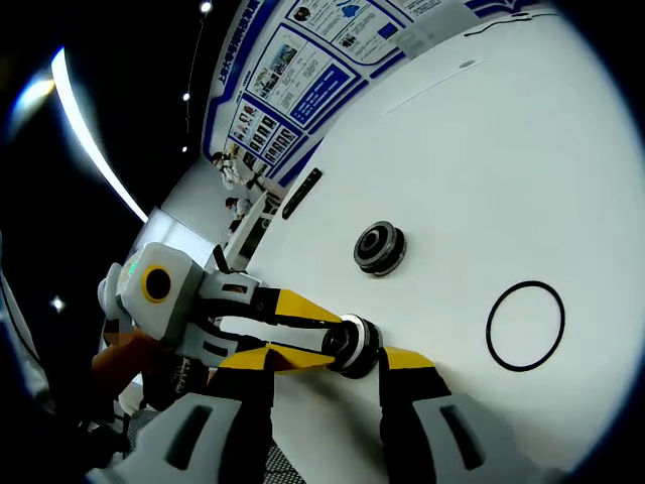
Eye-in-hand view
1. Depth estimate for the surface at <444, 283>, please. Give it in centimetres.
11.5 centimetres
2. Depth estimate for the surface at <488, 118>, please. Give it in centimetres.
13.7 centimetres
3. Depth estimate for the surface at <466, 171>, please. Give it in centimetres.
14.0 centimetres
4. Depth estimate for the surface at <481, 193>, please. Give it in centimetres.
12.0 centimetres
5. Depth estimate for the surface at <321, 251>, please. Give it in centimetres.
27.5 centimetres
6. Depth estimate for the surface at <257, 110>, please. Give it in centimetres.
238.1 centimetres
